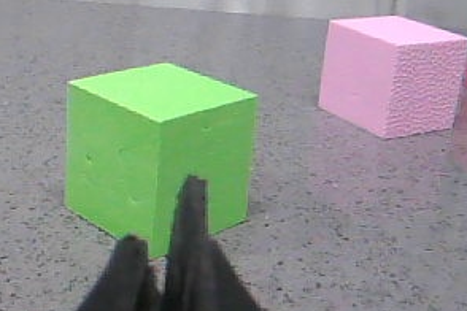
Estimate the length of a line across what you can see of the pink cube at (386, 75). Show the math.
Actual span ≈ 8.5 cm
Edge pixels: (324, 63), (460, 90)
Apparent span = √((460 − 324)² + (90 − 63)²) = 139 px
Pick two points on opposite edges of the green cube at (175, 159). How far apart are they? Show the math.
Actual span ≈ 8.2 cm
Edge pixels: (68, 158), (252, 161)
Apparent span = √((252 − 68)² + (161 − 158)²) = 184 px
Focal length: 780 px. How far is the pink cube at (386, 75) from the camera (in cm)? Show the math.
Depth = focal length × actual span / apparent span = 780 × 8.5 / 139 = 47.7 cm
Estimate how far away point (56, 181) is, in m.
0.389
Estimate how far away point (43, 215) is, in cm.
35.5
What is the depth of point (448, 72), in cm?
48.4
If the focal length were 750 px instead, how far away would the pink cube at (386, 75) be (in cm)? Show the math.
Depth = focal length × actual span / apparent span = 750 × 8.5 / 139 = 45.9 cm
